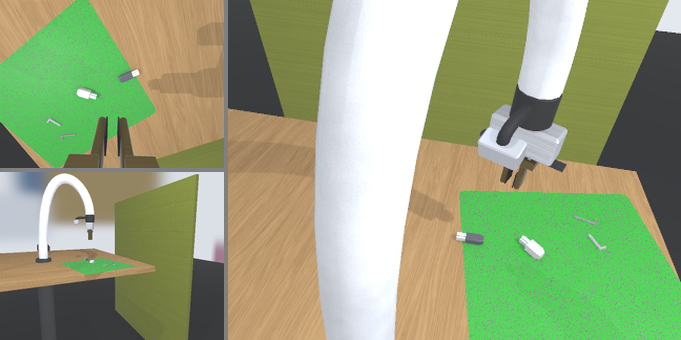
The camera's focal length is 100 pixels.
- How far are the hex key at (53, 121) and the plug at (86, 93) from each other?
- 11.8 cm.
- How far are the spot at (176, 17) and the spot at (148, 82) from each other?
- 13.7 cm.
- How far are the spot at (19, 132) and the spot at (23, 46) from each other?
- 21.9 cm.
